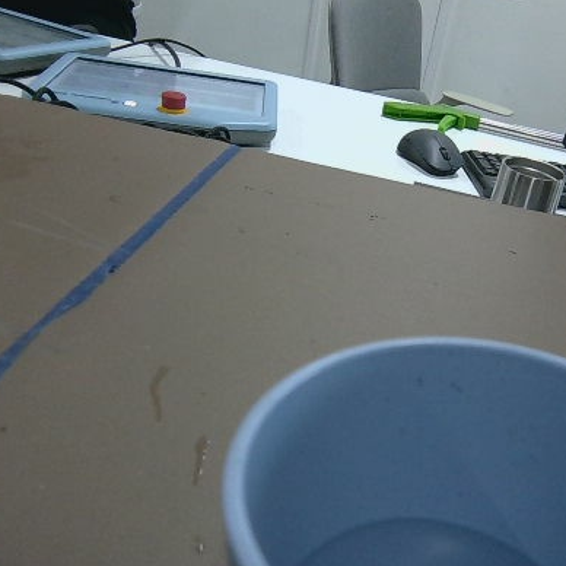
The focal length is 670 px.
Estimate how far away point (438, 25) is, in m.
2.288
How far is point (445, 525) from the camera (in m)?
0.217
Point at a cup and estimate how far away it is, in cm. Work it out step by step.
Position in the image: (528, 184)
Opposite edges: (498, 177), (562, 191)
Apparent span = √((562 - 498)² + (191 - 177)²) = 66 px
Actual span ≈ 5.5 cm
Depth = focal length × actual span / apparent span = 670 × 5.5 / 66 = 55.8 cm
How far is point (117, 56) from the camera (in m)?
1.037
